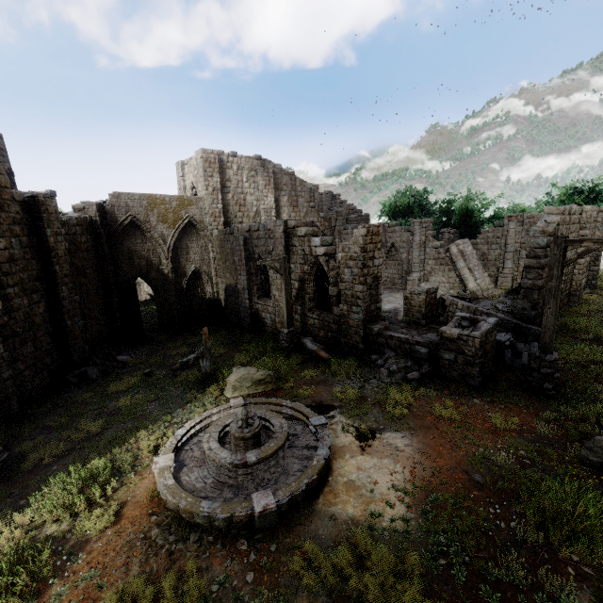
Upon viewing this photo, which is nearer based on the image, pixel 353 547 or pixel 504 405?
pixel 353 547

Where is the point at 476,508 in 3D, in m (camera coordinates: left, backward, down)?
(-3.32, -5.73, 3.93)

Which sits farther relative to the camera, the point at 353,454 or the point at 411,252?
the point at 411,252

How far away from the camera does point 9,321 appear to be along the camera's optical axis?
1159 centimetres

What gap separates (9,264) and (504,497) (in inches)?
684

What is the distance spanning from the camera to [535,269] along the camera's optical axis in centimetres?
1399

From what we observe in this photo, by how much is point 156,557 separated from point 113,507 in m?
1.82

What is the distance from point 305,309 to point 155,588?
1272 centimetres

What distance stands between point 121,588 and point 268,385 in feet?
22.4

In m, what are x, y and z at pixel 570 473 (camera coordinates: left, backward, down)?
(-5.22, -5.86, 3.34)

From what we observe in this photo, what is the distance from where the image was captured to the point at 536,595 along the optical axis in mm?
4367

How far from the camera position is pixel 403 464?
22.9 feet

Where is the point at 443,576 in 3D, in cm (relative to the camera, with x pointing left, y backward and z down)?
(-222, -473, 431)

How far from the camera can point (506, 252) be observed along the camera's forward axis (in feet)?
81.7

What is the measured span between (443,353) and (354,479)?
5.75m

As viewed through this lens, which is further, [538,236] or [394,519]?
[538,236]

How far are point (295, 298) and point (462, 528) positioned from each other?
12.8m

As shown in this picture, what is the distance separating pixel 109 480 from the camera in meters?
7.30

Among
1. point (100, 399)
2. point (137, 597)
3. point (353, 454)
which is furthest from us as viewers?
point (100, 399)

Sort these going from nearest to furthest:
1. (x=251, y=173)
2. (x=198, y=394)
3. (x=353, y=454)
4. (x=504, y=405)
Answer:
(x=353, y=454) < (x=504, y=405) < (x=198, y=394) < (x=251, y=173)

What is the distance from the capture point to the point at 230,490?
6.25 metres

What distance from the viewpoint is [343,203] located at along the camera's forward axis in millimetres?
37938

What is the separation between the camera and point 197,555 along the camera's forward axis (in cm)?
531
